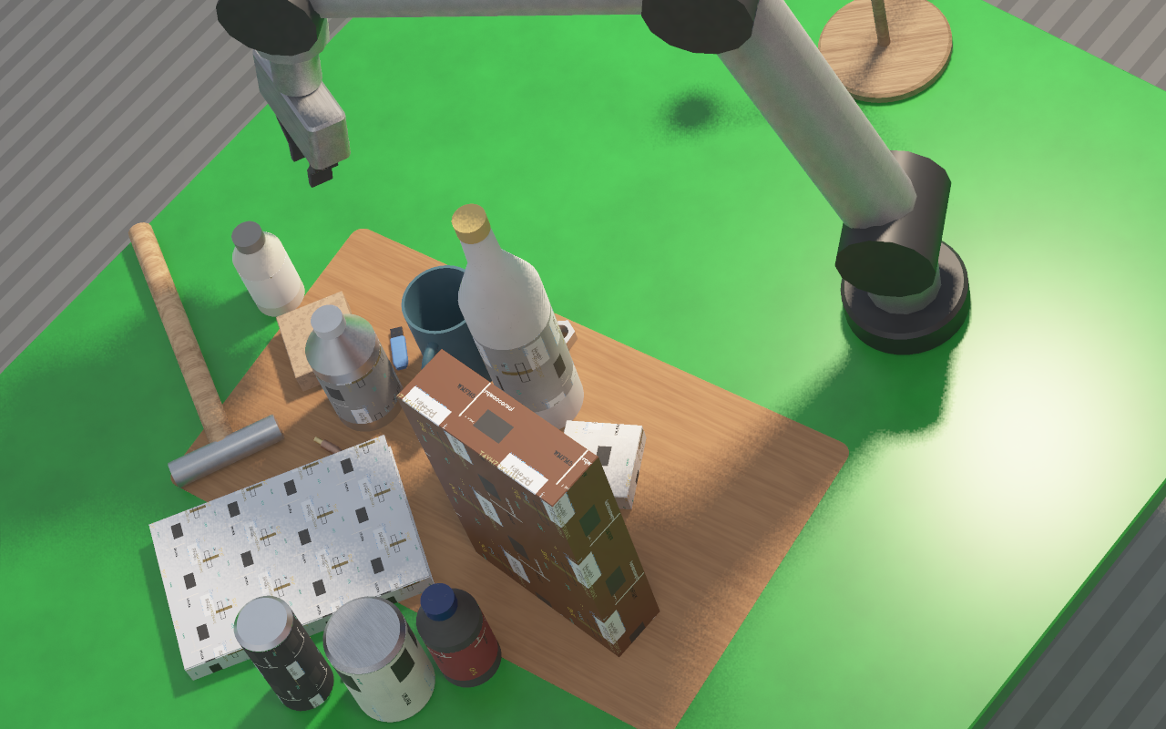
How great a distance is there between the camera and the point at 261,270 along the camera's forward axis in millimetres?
2454

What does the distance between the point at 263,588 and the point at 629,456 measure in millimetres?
357

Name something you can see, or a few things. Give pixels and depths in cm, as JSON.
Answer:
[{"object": "book", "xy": [290, 550], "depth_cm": 234.7}, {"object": "bottle", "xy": [457, 635], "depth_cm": 218.9}]

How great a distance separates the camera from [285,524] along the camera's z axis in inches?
93.03

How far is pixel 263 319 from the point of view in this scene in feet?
8.272

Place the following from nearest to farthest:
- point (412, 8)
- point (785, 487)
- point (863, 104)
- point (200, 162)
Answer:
point (412, 8), point (785, 487), point (863, 104), point (200, 162)

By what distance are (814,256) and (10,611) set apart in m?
0.832

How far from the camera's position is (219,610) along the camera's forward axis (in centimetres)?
232.9

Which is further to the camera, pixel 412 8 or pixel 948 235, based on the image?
pixel 948 235

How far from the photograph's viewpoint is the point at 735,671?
2.218m

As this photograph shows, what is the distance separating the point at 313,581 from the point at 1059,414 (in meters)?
0.692

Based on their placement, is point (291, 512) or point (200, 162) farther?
point (200, 162)

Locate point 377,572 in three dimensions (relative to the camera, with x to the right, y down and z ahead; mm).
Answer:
(-187, 189, 2316)

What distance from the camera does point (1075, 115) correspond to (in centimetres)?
245.3

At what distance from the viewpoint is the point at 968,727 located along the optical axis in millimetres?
2148

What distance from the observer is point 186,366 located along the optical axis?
2479 mm

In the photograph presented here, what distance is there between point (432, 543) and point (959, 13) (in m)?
0.756

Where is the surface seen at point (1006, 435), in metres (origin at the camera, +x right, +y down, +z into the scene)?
(0.380, 0.063, 2.286)
